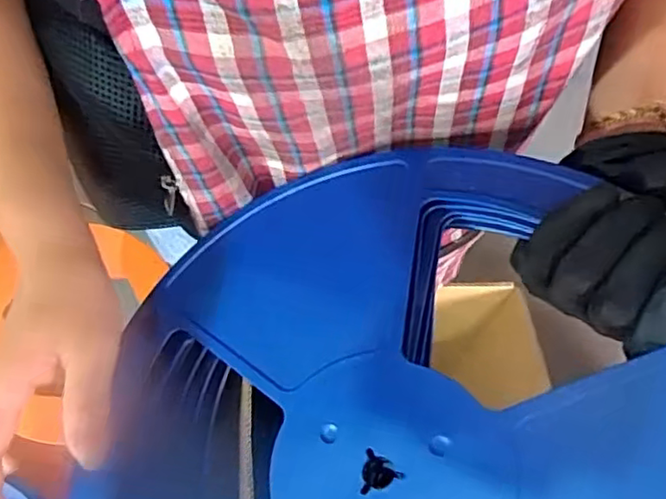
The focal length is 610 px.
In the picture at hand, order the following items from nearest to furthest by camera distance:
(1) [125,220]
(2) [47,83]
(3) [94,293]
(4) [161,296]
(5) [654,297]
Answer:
1. (5) [654,297]
2. (3) [94,293]
3. (4) [161,296]
4. (2) [47,83]
5. (1) [125,220]

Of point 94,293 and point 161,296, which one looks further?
point 161,296

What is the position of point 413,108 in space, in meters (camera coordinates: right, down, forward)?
(0.036, -0.065, 0.311)

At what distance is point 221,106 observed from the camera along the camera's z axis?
0.29 metres

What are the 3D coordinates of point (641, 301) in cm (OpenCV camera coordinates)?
(12.0, 2.3, 26.0)

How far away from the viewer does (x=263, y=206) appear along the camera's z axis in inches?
13.55

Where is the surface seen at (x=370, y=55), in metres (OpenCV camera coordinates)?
(0.013, -0.075, 0.258)

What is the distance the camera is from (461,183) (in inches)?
12.50

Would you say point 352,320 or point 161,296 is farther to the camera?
point 161,296

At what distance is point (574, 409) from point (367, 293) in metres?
0.10

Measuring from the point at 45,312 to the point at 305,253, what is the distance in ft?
0.45

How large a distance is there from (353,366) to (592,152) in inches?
5.89

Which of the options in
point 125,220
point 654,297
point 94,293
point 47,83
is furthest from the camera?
point 125,220

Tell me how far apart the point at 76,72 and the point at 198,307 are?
0.599 ft

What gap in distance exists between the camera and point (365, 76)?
0.875 ft

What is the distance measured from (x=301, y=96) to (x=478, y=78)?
80mm

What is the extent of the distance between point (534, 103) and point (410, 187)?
0.07 meters

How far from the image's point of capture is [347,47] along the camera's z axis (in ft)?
0.82

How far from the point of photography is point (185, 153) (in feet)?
0.98

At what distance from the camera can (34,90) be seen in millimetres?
353

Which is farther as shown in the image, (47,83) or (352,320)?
(47,83)

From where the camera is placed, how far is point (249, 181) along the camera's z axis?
0.34 m

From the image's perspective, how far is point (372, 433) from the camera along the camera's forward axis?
0.26 m
